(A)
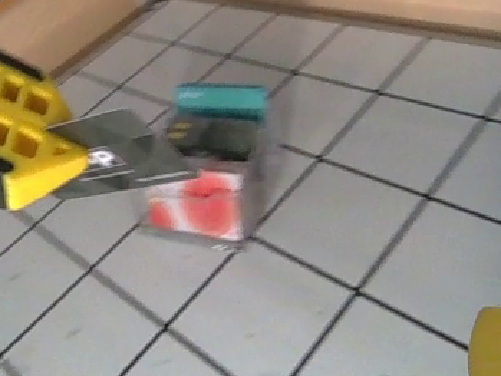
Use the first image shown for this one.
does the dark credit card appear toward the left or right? Left.
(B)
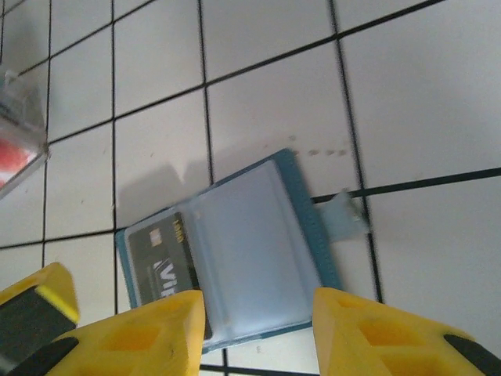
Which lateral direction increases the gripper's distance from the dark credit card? Right.
